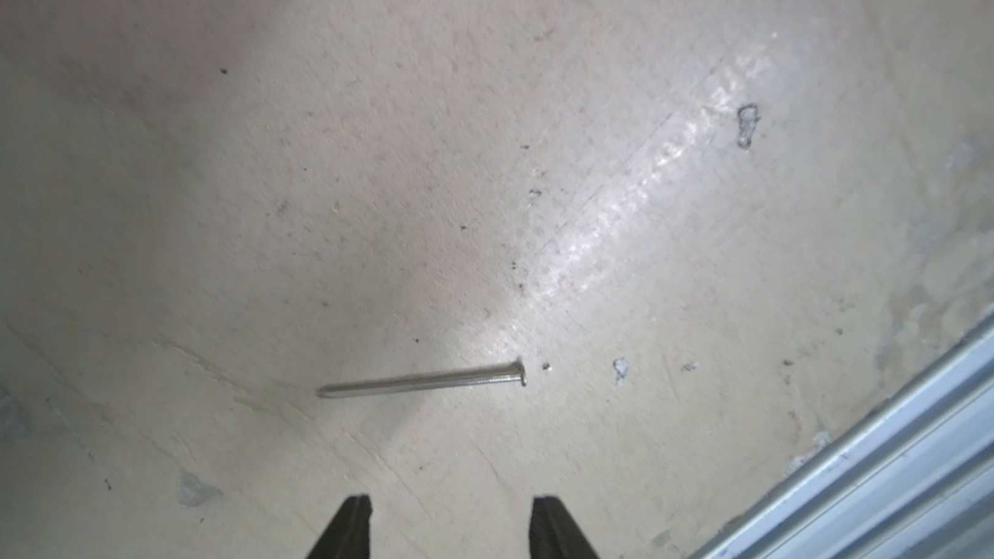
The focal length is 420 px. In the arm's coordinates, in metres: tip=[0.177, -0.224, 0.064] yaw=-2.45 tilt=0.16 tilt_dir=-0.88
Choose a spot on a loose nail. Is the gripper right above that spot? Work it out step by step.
Loose nail: at (420, 381)
Spot straight below the gripper: (459, 387)
Error right in the picture ~ -0.014 m
Error up in the picture ~ 0.002 m
Picture right, in the arm's axes = (cos(yaw), sin(yaw)) = (cos(-2.45), sin(-2.45)) = (-0.770, -0.638)
Picture up, in the arm's axes = (-sin(yaw), cos(yaw)) = (0.638, -0.770)
Move = error right * picture right + error up * picture up = -0.014 * (-0.770, -0.638) + 0.002 * (0.638, -0.770) = (0.012, 0.007) m
New position = tip + move = (0.177, -0.224) + (0.012, 0.007) = (0.189, -0.217) m
Length of the move = sqrt(0.012**2 + 0.007**2) = 0.014 m
Lined up (within 0.02 m)? 0.014 < 0.02, so yes
